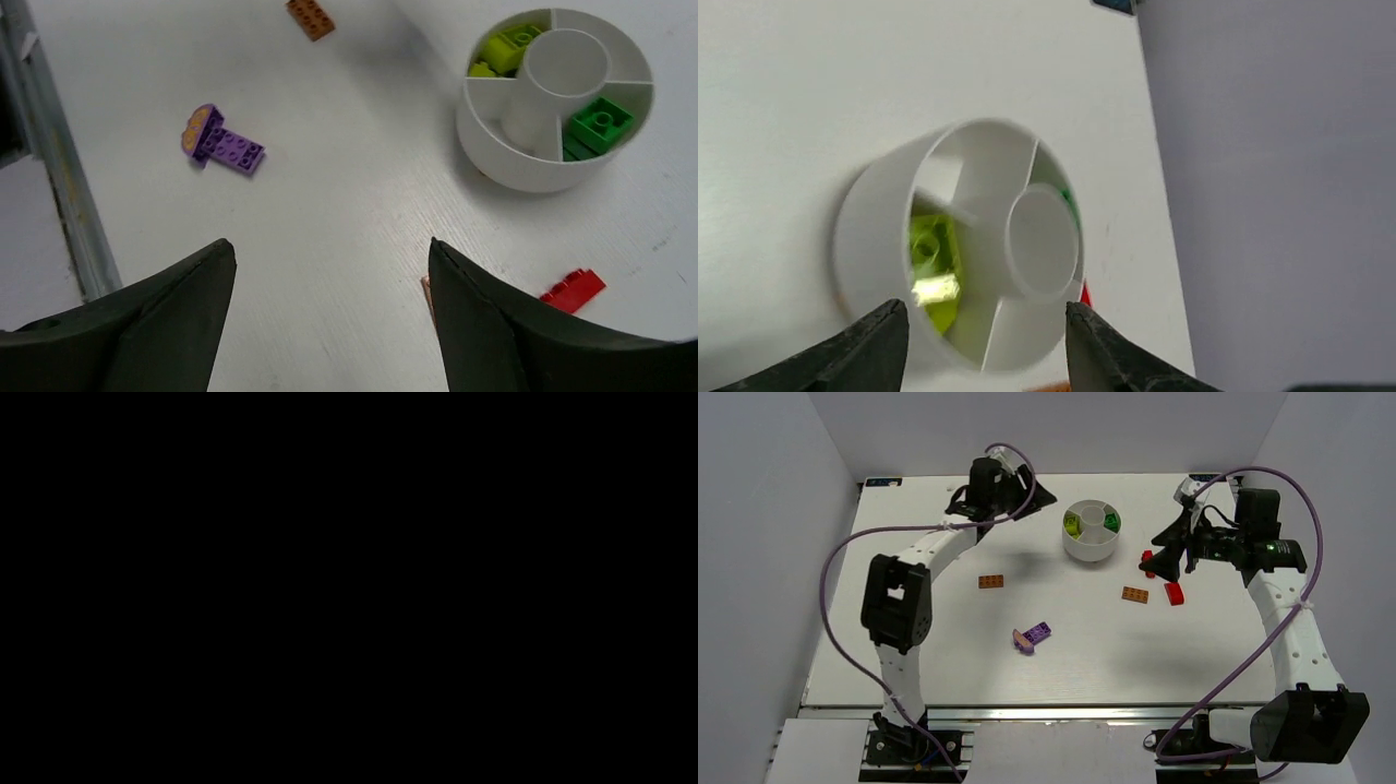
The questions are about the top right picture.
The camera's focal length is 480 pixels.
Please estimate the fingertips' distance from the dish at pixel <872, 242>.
approx. 11 cm
